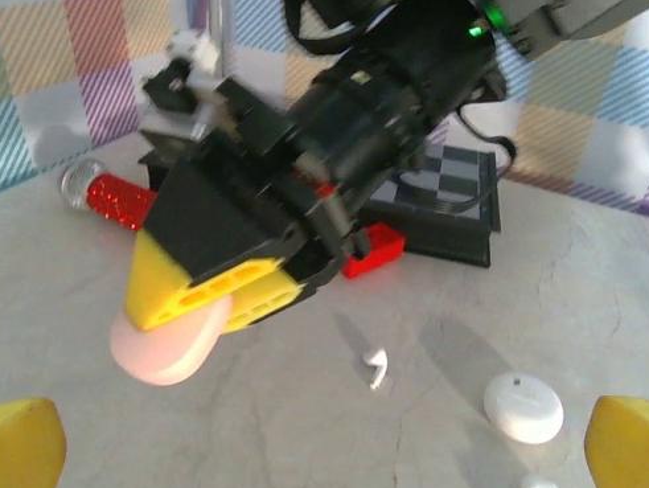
**Question:** The round white case at (524, 406) vs the surface at (35, 433): is the first one farther from the camera?
**Answer:** Yes

**Question:** ok so the earbuds at (381, 361) and the red cylinder at (116, 193), which one is further away from the camera in this shot
**Answer:** red cylinder

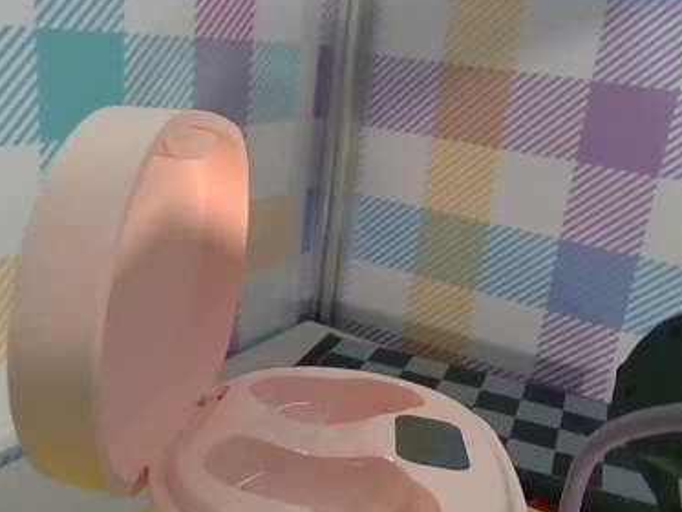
**Question:** The surface at (637, 298) vs the surface at (434, 302): is the first one farther from the camera?
**Answer:** No

**Question:** ok so the surface at (558, 194) and the surface at (81, 288), which one is further away from the camera in this shot
**Answer:** surface at (558, 194)

